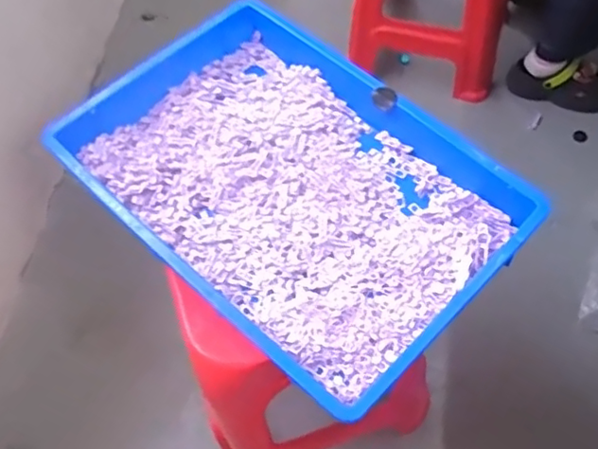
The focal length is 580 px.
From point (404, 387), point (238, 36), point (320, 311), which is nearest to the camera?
point (320, 311)

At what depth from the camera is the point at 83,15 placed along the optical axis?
4.894 ft

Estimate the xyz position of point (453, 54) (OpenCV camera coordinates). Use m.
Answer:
(0.352, -0.376, 1.338)

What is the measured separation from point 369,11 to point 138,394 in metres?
0.970

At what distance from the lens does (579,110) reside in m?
1.337

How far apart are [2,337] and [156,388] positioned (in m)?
0.305

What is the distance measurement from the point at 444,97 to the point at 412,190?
75.4cm

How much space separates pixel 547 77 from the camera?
1.339 meters

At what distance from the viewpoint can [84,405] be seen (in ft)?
3.920

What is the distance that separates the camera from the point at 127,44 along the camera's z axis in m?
1.595

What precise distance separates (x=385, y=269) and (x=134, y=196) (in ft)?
1.109

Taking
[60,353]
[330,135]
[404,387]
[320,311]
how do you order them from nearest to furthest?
[320,311], [330,135], [404,387], [60,353]

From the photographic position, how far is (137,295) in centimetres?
123.0

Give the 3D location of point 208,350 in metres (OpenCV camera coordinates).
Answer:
(-0.107, 0.153, 0.704)

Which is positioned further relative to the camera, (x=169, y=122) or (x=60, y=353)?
(x=60, y=353)

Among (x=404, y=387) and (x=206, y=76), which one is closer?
(x=206, y=76)

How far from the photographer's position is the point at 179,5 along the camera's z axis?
5.610ft

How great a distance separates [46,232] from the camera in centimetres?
127.6

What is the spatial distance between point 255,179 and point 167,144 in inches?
5.50

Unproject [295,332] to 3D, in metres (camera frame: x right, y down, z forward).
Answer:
(-0.003, 0.126, 0.673)

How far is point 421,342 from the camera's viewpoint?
60.8 centimetres

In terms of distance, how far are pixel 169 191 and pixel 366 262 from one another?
0.276 m

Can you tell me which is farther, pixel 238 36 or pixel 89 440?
pixel 89 440
